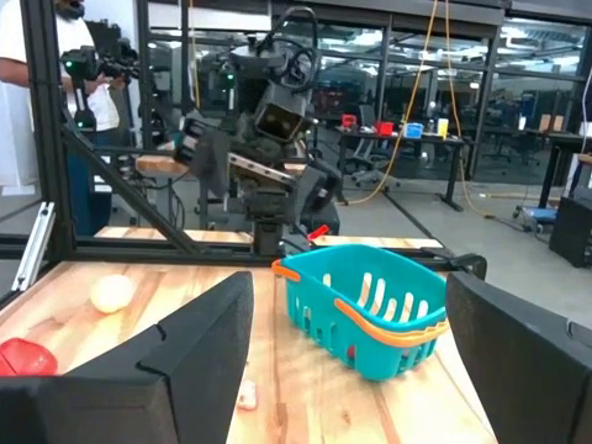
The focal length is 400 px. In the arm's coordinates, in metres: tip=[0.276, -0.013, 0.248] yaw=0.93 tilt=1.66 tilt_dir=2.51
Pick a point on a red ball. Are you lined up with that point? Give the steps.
Red ball: pixel (19, 358)
Going straight down, the gripper lands: below the image
Offset right in the image ≈ -0.291 m
Offset up in the image ≈ 0.231 m
Image right, in the arm's axes = (cos(yaw), sin(yaw)) = (cos(0.93), sin(0.93)) = (0.598, 0.802)
Image up, in the arm's axes = (-sin(yaw), cos(yaw)) = (-0.802, 0.598)
Move = offset right · image right + offset up · image up = -0.291 · (0.598, 0.802) + 0.231 · (-0.802, 0.598) = (-0.359, -0.095) m
New position = tip + move = (0.276, -0.013) + (-0.359, -0.095) = (-0.083, -0.108) m
Distance to move = √((-0.359)² + (-0.095)²) = 0.371 m
Lined up (within 0.02 m)? 0.371 ≥ 0.02, so no
